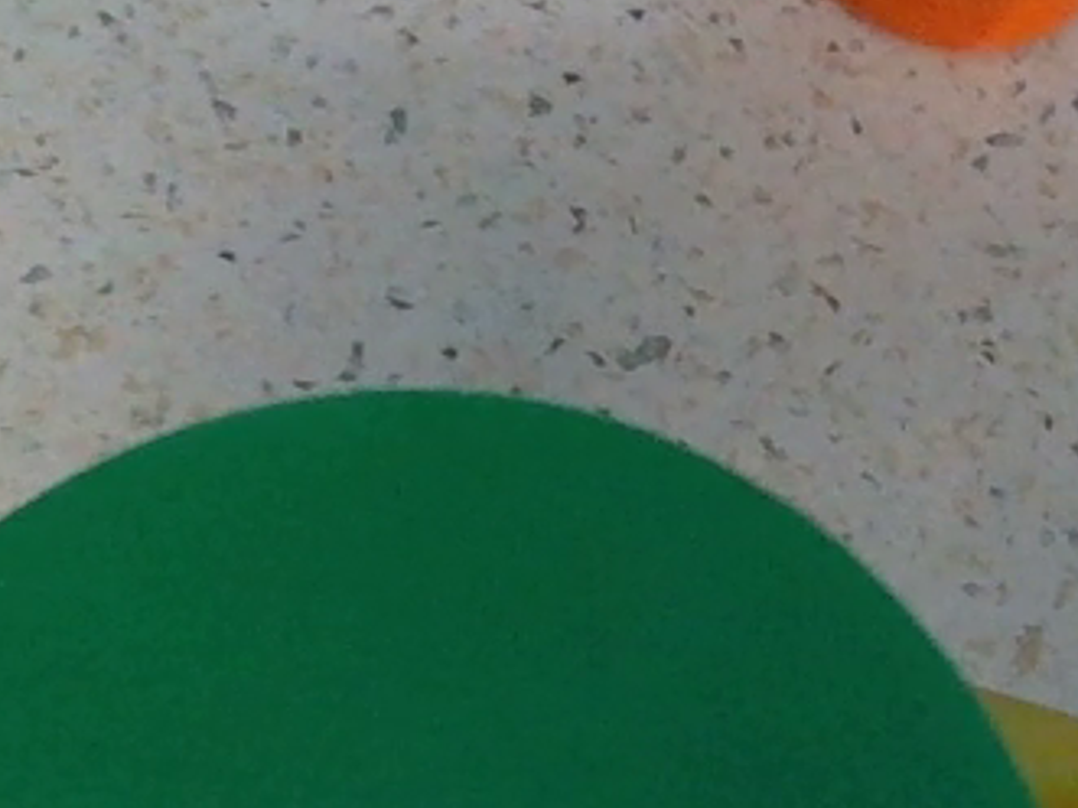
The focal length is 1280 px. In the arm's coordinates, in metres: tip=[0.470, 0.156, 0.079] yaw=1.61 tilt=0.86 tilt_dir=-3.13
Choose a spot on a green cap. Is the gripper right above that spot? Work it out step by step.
Green cap: at (369, 705)
Going straight down, the gripper lands at: (440, 721)
Error right in the image ≈ -0.004 m
Error up in the image ≈ -0.002 m
Image right, in the arm's axes = (cos(yaw), sin(yaw)) = (cos(1.61), sin(1.61)) = (-0.039, 0.999)
Image up, in the arm's axes = (-sin(yaw), cos(yaw)) = (-0.999, -0.039)
Move = error right × image right + error up × image up = -0.004 × (-0.039, 0.999) + (-0.002) × (-0.999, -0.039) = (0.002, -0.004) m
Goal = tip + move = (0.470, 0.156) + (0.002, -0.004) = (0.472, 0.152) m
Length of the move = √(0.002² + (-0.004)²) = 0.004 m
Lined up (within 0.02 m)? 0.004 < 0.02, so yes
